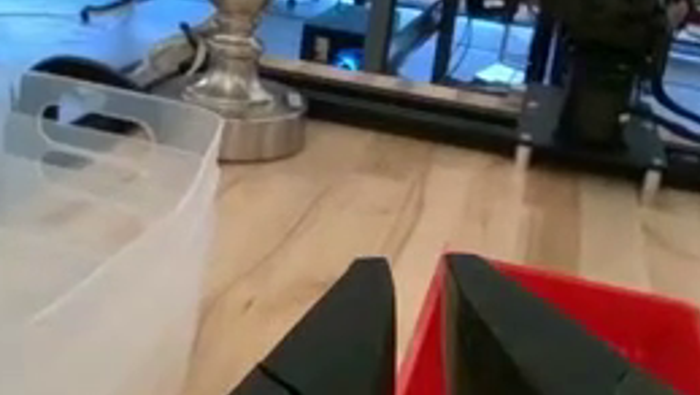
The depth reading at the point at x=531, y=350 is 3.1 in.
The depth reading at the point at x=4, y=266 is 18.7 in.
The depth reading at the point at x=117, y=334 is 12.8 in.
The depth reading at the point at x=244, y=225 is 22.6 in.
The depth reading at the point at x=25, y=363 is 10.9 in.
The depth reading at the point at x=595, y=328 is 15.5 in.
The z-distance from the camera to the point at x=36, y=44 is 152.9 in.
